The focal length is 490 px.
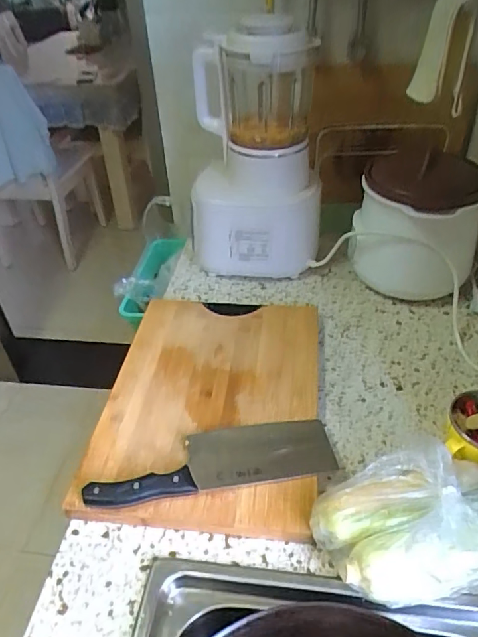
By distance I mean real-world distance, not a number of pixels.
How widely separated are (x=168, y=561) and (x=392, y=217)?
0.58 meters

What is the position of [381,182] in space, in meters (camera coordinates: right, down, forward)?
(0.231, -0.220, 0.787)

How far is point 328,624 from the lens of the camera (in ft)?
1.54

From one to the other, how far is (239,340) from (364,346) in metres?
0.20

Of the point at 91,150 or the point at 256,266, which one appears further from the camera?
the point at 91,150

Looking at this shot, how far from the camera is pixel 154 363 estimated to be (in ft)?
2.37

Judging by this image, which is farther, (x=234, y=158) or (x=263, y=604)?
(x=234, y=158)

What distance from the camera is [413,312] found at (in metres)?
0.84

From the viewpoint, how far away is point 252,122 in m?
0.80

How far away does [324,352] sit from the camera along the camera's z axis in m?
0.77

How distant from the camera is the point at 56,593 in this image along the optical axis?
0.51 meters

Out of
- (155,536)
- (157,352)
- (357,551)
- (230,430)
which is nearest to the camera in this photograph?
(357,551)

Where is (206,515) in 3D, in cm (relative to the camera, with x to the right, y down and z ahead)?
(-3.7, 22.0, 54.3)

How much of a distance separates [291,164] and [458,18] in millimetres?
308

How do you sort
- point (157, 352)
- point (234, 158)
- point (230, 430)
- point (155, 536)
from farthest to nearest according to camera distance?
point (234, 158) → point (157, 352) → point (230, 430) → point (155, 536)

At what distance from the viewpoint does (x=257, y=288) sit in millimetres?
900

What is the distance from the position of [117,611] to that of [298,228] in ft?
2.00

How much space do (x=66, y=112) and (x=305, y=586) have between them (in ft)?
7.43

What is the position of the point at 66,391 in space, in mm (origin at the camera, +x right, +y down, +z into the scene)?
(-607, 258, 1706)

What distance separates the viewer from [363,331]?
0.81 metres

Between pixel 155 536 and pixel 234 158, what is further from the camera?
pixel 234 158

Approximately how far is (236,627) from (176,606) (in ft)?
0.25

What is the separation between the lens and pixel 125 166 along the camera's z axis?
224.0cm
